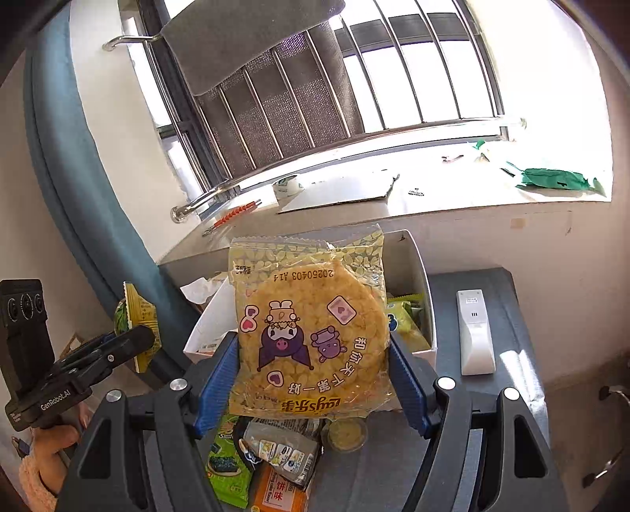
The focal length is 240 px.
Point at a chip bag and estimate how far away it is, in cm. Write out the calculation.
Location: (314, 333)
Endpoints: (239, 329), (387, 320)
Apparent span = √((387 - 239)² + (329 - 320)²) = 148 px
Real span ≈ 6.9 cm
Depth = focal length × real span / apparent span = 240 × 6.9 / 148 = 11.2 cm
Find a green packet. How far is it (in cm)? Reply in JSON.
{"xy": [219, 470], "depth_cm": 21.4}
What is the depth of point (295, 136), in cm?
75.0
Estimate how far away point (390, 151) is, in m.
0.78
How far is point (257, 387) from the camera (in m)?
0.10
